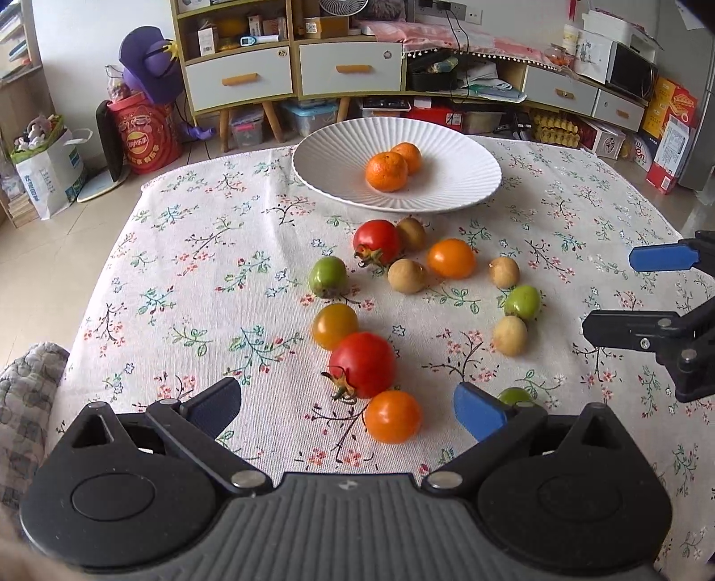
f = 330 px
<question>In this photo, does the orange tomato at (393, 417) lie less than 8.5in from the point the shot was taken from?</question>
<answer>yes</answer>
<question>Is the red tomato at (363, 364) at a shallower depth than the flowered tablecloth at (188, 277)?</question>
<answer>yes</answer>
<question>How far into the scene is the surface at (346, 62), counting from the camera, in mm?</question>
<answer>919mm from the camera.</answer>
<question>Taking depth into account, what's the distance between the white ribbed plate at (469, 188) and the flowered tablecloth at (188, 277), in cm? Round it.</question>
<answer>They're about 27cm apart.</answer>
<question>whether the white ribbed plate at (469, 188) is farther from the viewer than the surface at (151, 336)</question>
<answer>yes</answer>
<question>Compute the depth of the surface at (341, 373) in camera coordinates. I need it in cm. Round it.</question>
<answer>The depth is 18cm.</answer>
